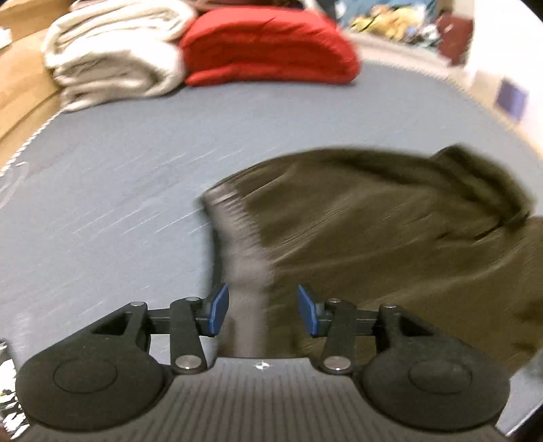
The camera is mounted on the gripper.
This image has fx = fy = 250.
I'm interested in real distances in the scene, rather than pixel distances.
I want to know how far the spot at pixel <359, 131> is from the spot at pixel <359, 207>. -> approximately 0.304 meters
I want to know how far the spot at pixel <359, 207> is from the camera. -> approximately 0.320 meters
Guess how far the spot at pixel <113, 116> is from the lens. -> approximately 0.626 meters
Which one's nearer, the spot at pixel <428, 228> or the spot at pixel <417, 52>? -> the spot at pixel <428, 228>
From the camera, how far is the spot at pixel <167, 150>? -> approximately 0.471 meters
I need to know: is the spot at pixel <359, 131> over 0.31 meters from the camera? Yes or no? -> yes
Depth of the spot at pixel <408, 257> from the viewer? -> approximately 0.278 meters
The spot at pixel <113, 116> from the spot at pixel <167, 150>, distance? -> approximately 0.367 meters
